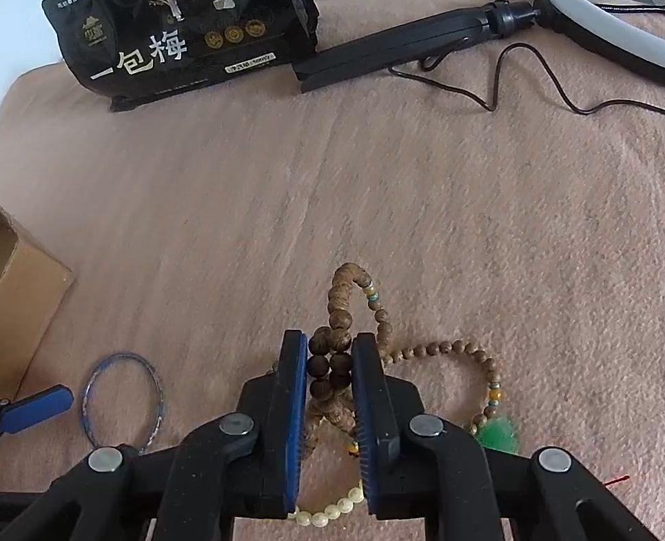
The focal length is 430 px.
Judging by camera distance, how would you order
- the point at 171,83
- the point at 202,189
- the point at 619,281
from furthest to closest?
the point at 171,83 → the point at 202,189 → the point at 619,281

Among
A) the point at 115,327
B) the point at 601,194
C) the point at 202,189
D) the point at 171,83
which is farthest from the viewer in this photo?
the point at 171,83

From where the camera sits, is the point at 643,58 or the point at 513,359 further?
the point at 643,58

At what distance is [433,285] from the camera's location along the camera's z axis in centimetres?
22.6

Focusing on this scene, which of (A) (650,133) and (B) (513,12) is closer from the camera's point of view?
(A) (650,133)

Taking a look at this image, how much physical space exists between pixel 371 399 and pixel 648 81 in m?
0.34

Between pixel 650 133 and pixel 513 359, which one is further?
pixel 650 133

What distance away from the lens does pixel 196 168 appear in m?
0.31

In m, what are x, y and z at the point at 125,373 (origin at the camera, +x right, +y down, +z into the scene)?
(-0.133, 0.069, 0.248)

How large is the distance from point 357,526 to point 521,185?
21.2 cm

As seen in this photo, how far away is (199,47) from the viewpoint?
0.32m

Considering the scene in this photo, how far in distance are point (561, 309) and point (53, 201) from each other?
42.8 cm

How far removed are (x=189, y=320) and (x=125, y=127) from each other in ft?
0.76

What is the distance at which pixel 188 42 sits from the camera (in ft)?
1.03

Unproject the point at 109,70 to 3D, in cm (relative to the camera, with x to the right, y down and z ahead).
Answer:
(-21.3, -18.6, 33.2)

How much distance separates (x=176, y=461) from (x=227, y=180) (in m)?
0.25

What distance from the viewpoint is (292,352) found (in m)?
0.11

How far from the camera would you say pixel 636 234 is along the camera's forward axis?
0.673ft

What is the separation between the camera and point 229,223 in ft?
0.91

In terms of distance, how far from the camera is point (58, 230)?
1.070 ft

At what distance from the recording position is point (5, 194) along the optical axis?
380 millimetres

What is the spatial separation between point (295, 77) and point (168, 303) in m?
0.21

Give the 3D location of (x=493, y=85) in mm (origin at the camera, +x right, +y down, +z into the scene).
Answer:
(121, -135, 278)
